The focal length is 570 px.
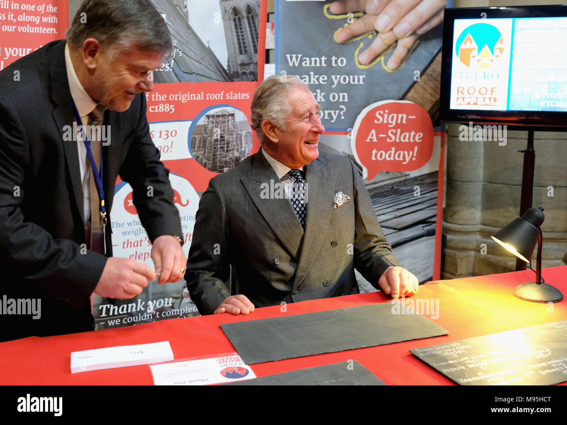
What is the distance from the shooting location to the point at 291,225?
2.56 m

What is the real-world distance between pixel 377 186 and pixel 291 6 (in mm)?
1497

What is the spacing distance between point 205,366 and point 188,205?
2.62 meters

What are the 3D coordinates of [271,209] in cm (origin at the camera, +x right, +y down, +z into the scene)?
(-5, -2, 257)

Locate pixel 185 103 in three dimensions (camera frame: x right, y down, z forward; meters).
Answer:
(-0.69, -0.77, 4.02)

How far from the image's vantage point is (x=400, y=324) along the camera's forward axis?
1927 mm

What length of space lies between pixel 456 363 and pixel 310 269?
1.05 m

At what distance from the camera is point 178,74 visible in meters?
3.98

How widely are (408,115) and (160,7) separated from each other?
1.95m

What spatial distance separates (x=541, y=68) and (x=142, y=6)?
2963mm

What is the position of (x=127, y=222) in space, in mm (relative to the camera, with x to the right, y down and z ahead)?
(-1091, 70, 3992)

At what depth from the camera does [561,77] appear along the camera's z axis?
3.78 meters

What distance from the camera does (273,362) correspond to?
1.64 meters

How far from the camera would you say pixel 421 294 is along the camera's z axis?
7.41 feet

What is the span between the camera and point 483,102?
398 cm

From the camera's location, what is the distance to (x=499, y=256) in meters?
4.75

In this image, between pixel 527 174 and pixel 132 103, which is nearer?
pixel 132 103

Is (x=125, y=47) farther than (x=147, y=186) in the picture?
No

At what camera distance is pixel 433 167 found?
4.43 meters

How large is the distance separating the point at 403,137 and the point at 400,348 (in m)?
2.86
